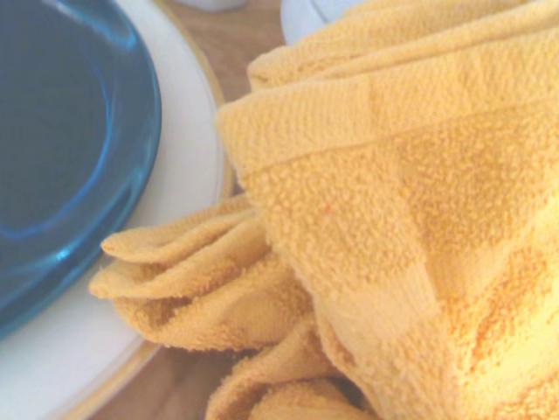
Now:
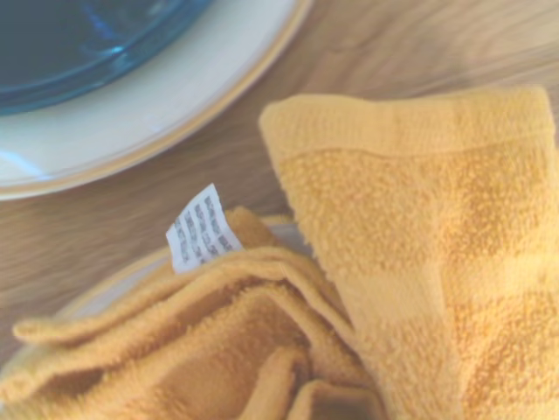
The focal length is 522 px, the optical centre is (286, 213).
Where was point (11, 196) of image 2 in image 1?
out of view
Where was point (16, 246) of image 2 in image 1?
out of view
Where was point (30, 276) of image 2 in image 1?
out of view
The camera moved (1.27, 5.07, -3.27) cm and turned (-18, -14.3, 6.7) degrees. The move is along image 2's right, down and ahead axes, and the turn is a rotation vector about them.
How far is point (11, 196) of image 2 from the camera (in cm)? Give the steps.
Same point in image 1: out of view, so can't triangulate
Estimated depth: about 20.3 cm
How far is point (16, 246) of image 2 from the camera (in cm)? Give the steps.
Same point in image 1: out of view, so can't triangulate
Estimated depth: about 21.1 cm
